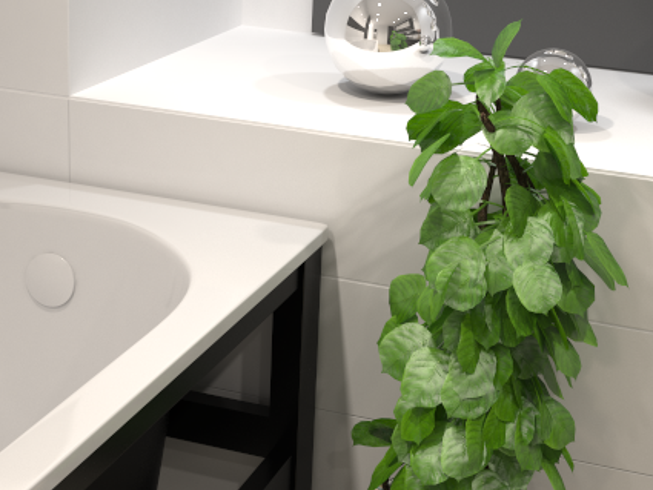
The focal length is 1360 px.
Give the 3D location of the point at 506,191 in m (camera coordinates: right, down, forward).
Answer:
(0.29, -0.09, 2.22)

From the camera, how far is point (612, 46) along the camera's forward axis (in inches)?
122

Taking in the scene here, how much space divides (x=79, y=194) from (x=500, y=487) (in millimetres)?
998

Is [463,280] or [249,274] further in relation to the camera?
[249,274]

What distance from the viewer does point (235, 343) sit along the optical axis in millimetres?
2244

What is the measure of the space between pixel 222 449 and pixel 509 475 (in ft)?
2.49

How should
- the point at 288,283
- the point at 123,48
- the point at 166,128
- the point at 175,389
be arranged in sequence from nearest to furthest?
the point at 175,389 < the point at 288,283 < the point at 166,128 < the point at 123,48

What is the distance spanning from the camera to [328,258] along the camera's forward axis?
8.50 feet

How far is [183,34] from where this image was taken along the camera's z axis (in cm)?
312

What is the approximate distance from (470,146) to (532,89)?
0.70 feet

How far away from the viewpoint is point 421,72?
2702mm

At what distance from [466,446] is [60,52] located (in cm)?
112

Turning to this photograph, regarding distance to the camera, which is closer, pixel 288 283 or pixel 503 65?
pixel 503 65

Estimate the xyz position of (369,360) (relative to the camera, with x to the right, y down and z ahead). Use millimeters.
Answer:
(83, 219, 2629)

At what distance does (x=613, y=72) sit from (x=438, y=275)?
3.91 feet

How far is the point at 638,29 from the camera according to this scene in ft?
10.0

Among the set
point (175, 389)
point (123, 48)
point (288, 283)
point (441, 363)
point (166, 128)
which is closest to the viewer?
point (175, 389)

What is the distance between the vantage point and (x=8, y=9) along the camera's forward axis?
8.74ft

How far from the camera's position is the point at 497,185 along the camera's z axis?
2.43m

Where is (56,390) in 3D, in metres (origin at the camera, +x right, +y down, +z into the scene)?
(-0.52, 0.28, 2.67)

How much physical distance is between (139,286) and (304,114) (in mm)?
458

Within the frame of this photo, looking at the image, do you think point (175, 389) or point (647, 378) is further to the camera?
point (647, 378)

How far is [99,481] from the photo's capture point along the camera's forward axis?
2.04 meters
